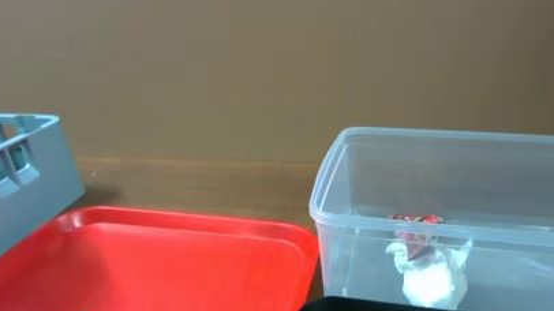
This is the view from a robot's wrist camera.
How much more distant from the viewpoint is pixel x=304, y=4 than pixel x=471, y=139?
Approx. 14.9 cm
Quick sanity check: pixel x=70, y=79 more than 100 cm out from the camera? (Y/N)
N
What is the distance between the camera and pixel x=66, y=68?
Approx. 66.1 cm
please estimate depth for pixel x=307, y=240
Approx. 43.6 cm
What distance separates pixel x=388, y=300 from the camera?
Approx. 31.9 cm
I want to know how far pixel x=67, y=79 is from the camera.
Approx. 66.7 cm
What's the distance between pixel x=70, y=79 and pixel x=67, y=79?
Approx. 0.4 cm
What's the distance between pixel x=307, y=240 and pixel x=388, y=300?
Approx. 13.0 cm
